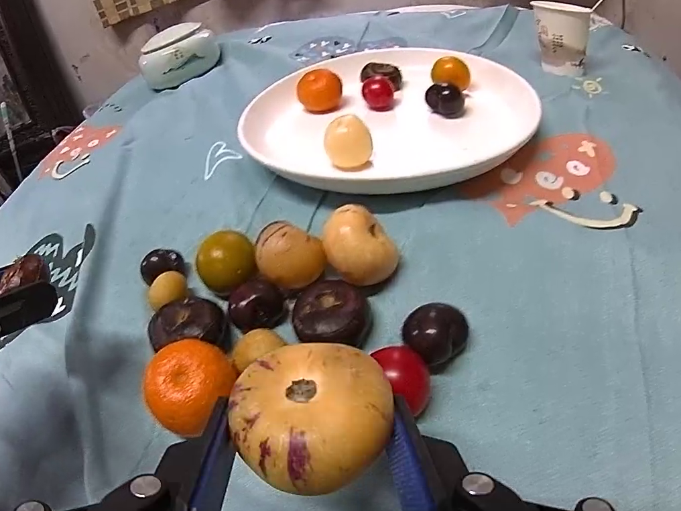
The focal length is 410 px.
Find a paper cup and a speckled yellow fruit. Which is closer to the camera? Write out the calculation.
Paper cup: at (562, 26), depth ≈ 30.2 cm
Speckled yellow fruit: at (313, 408), depth ≈ 9.7 cm
Comparison: 9.7 < 30.2
Closer: speckled yellow fruit
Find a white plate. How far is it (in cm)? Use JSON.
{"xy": [421, 150], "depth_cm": 29.5}
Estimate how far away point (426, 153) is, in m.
0.291
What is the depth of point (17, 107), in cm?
124.4
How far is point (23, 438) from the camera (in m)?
0.212
